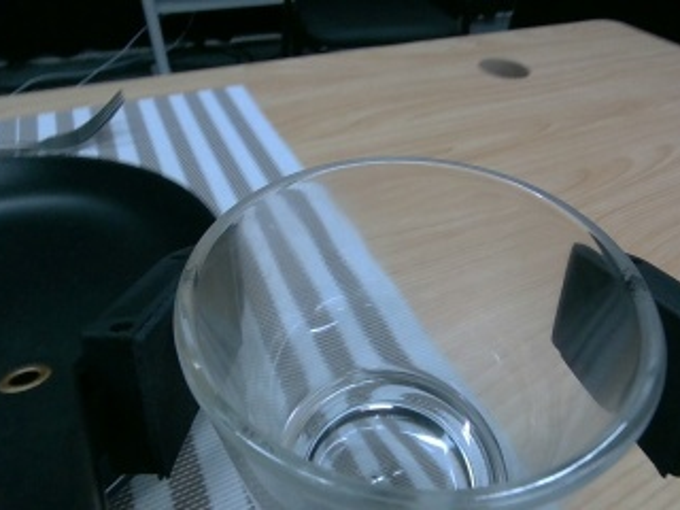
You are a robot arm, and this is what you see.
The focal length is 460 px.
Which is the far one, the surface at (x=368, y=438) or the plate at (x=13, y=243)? That would be the plate at (x=13, y=243).
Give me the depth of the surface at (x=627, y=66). Maybe 45.2 cm.
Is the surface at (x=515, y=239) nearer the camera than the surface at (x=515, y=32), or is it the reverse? Going with the surface at (x=515, y=239).
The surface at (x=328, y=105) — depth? The surface at (x=328, y=105) sits about 36.6 cm away.
